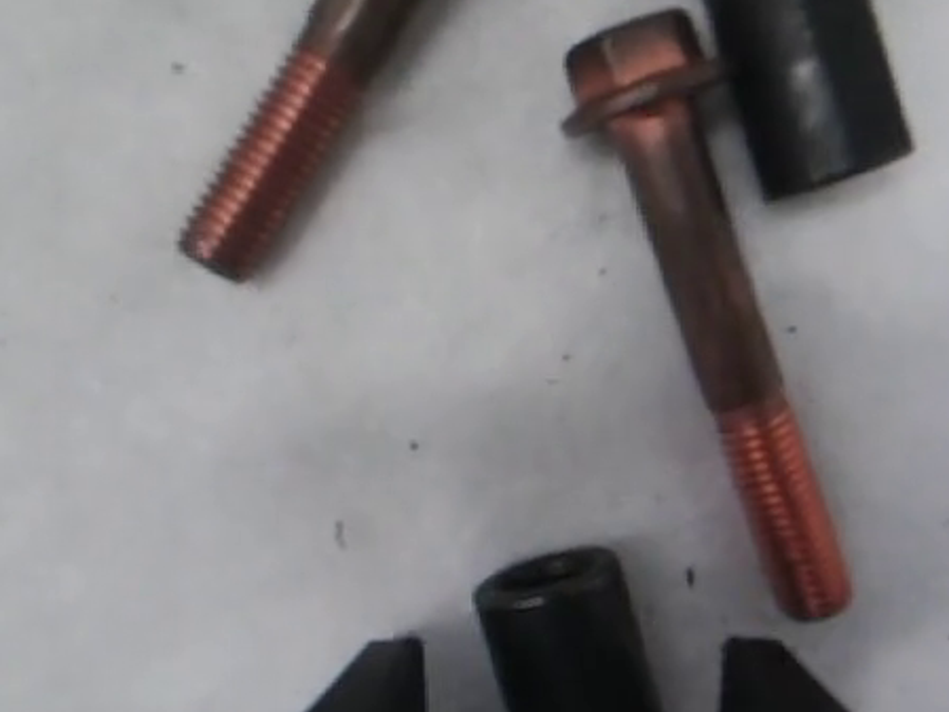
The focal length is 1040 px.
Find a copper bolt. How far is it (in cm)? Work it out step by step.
Pixel: (711, 311)
Opposite edges: (622, 23), (763, 571)
Span in the image = sqrt((763 - 622)^2 + (571 - 23)^2) = 566 px
Real span ≈ 6.5 cm
Distance from the camera = focal length * real span / span in the image = 1040 * 6.5 / 566 = 11.9 cm
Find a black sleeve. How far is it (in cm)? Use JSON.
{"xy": [584, 710], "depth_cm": 11.3}
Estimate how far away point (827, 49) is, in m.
0.112
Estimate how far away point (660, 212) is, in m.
0.116
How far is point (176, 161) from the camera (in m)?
0.117
